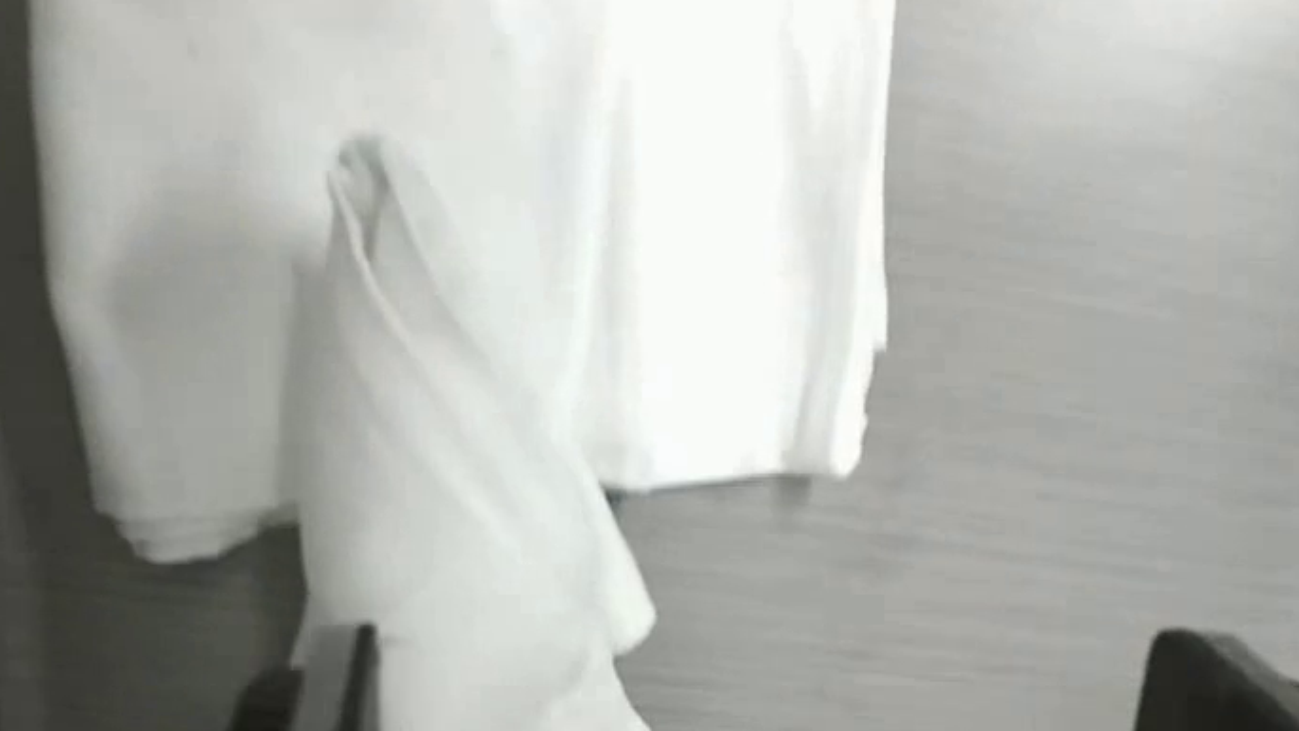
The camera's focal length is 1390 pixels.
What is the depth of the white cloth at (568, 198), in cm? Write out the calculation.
True span ≈ 18.9 cm
Edge pixels: (44, 198), (881, 198)
Span in the image = 881 - 44 = 837 px
Distance from the camera = focal length * true span / span in the image = 1390 * 18.9 / 837 = 31.4 cm
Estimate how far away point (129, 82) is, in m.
0.28
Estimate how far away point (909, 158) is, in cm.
34.2
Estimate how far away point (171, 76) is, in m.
0.28
